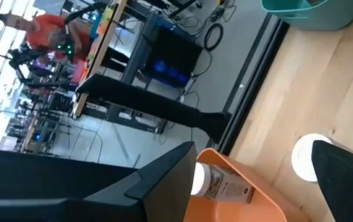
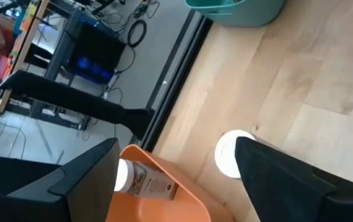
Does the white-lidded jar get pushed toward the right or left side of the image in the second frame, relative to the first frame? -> left
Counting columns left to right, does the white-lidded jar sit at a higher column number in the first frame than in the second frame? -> yes
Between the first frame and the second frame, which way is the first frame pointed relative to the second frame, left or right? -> left
